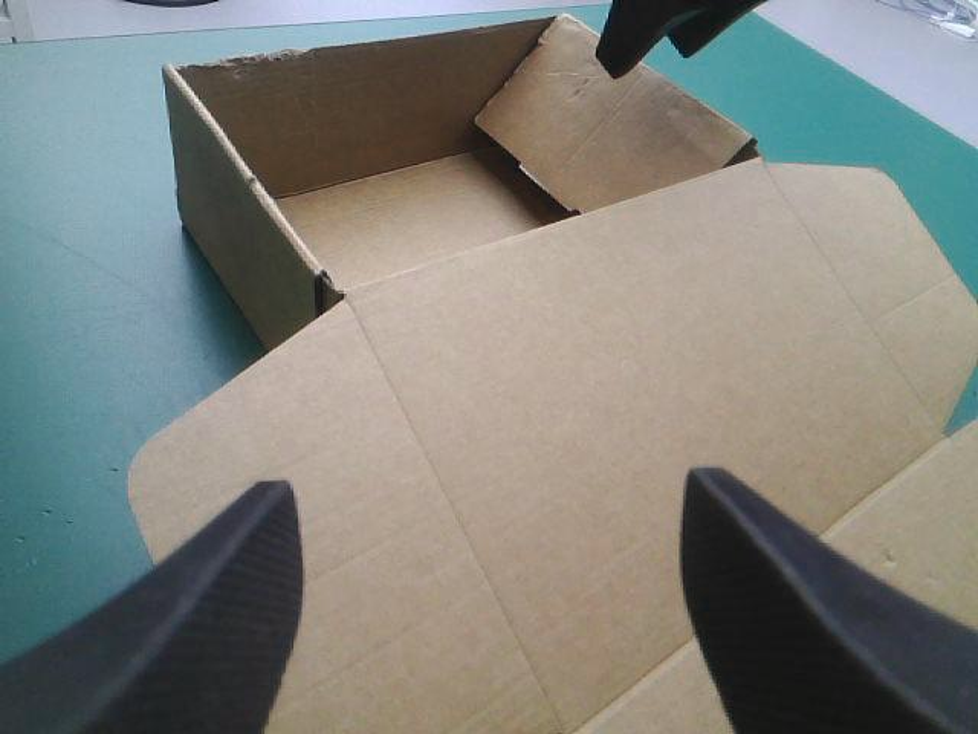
<question>Tell the distance of the fingers tips to the flat lid at 612,415. Use cm. Roughly is fine. Return JSON.</question>
<answer>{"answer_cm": 21}</answer>
